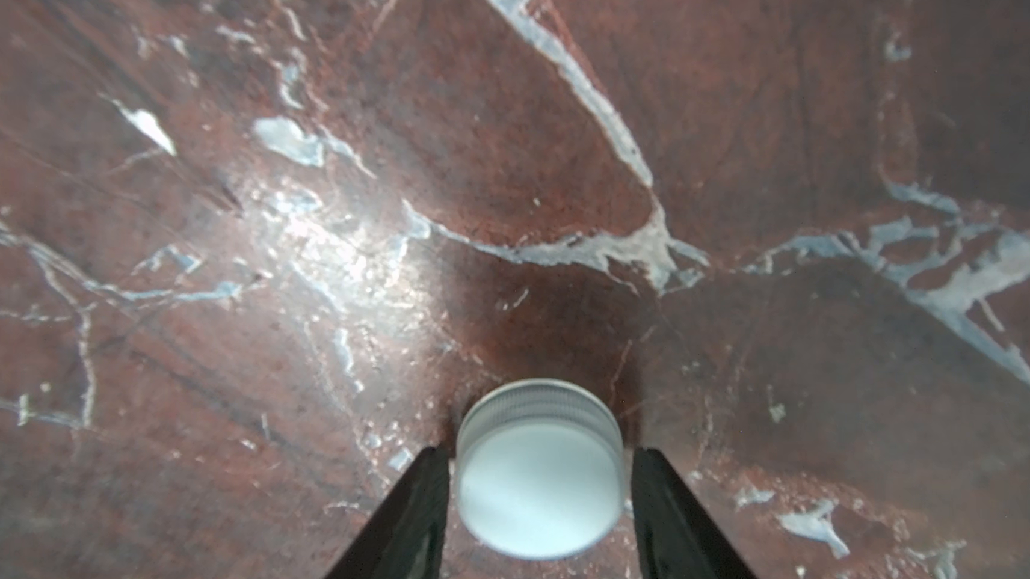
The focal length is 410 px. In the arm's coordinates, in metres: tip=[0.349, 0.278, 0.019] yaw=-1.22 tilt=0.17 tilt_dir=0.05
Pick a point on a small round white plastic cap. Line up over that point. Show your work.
Small round white plastic cap: at (541, 474)
Where the gripper would land: (539, 470)
Error right in the image: about 0.000 m
Error up in the image: about 0.006 m
Image right, in the arm's axes = (cos(yaw), sin(yaw)) = (cos(-1.22), sin(-1.22)) = (0.344, -0.939)
Image up, in the arm's axes = (-sin(yaw), cos(yaw)) = (0.939, 0.344)
Move = error right * image right + error up * image up = 0.000 * (0.344, -0.939) + 0.006 * (0.939, 0.344) = (0.006, 0.002) m
Target = tip + move = (0.349, 0.278) + (0.006, 0.002) = (0.355, 0.280) m
Distance to move = sqrt(0.006^2 + 0.002^2) = 0.006 m
Lined up already (within 0.02 m)? 0.006 < 0.02, so yes
